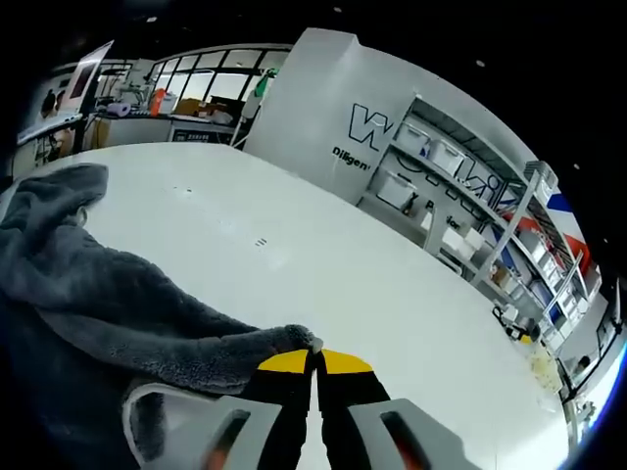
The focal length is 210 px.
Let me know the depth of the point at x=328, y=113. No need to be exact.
The estimated depth of the point at x=328, y=113 from the camera is 2.0 m.
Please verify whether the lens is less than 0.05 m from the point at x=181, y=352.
No
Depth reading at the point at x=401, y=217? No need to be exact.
The z-distance from the camera to the point at x=401, y=217 is 1.8 m.
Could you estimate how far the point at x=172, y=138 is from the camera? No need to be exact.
As far as I can tell, the point at x=172, y=138 is 1.5 m from the camera.
